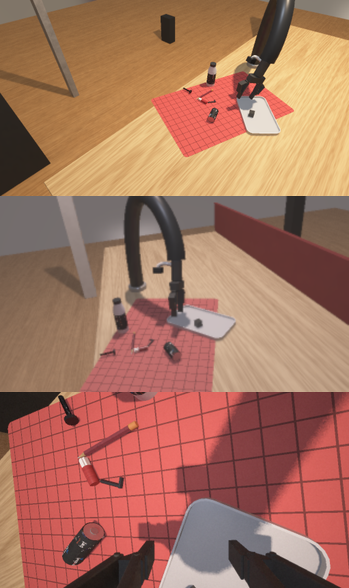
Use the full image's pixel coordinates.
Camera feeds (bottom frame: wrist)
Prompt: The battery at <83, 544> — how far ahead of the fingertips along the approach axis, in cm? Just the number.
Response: 6.2

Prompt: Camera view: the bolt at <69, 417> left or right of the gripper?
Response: left

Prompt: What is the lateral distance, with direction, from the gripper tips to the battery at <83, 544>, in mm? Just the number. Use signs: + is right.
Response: -145

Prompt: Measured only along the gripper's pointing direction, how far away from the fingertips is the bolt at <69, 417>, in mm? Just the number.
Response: 84

